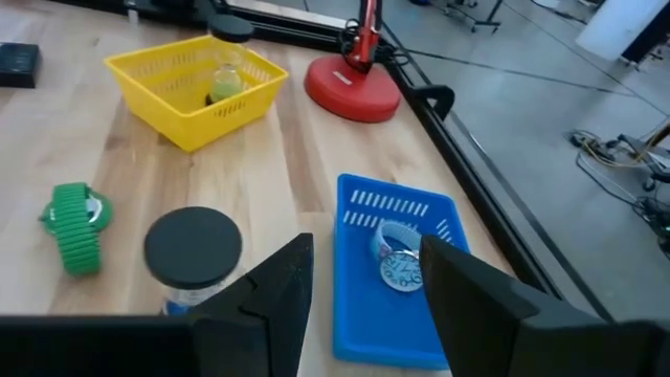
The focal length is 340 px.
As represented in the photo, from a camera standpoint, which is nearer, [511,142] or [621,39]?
[511,142]

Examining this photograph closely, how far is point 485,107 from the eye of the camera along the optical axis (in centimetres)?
283.8

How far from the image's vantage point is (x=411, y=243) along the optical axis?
33.1 centimetres

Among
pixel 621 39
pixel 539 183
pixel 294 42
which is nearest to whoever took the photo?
pixel 294 42

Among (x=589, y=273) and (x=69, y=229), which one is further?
(x=589, y=273)

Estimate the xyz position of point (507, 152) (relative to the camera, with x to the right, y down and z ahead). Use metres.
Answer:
(1.215, -0.278, 2.397)

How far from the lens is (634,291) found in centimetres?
176.4

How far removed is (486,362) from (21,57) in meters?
0.482

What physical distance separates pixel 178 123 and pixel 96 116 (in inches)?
4.13

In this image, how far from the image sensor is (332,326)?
0.262 metres

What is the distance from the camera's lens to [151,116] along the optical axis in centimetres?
33.5

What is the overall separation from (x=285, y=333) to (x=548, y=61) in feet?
17.142

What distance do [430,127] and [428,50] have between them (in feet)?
10.751

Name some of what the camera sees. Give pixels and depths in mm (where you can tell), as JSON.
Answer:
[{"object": "blue watch", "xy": [403, 263], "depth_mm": 286}, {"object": "black roll", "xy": [213, 98]}]

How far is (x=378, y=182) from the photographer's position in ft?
1.006

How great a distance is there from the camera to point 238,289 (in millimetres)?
68

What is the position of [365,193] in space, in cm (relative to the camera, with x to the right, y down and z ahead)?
(2.7, 0.1, 31.1)

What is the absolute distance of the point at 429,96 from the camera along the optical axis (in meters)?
0.550
